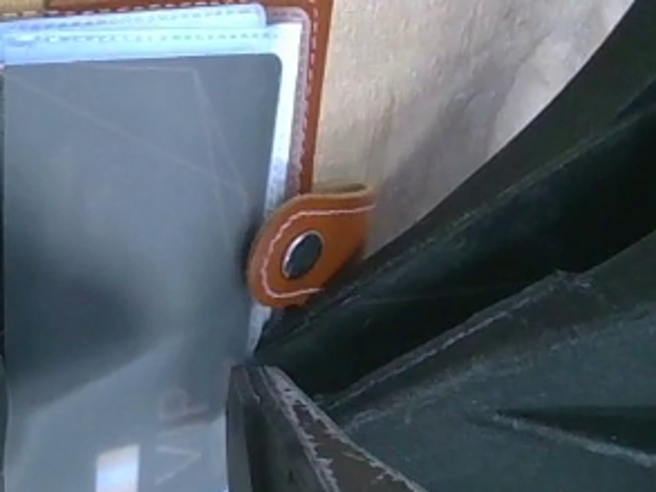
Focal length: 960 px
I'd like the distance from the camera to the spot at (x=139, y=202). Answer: Approximately 15.2cm.
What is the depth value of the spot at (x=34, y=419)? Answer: Maybe 15.1cm.
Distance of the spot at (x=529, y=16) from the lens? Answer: Estimated at 23.1cm.
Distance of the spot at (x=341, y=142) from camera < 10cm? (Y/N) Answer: N
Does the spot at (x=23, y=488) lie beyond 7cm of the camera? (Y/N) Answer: Y
